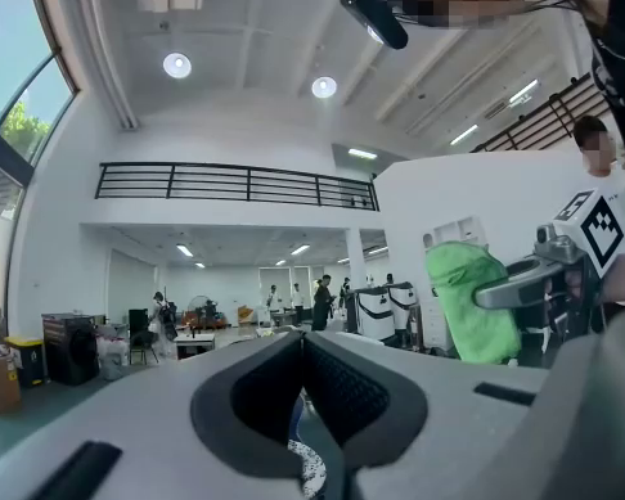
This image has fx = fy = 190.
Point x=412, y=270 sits 3528 mm from the camera.
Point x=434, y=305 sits 2567 mm from the camera.
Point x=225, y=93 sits 3589 mm from the camera.
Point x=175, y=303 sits 6204 mm from the camera.
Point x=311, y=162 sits 4308 mm from the camera.
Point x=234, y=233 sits 3963 mm from the camera.
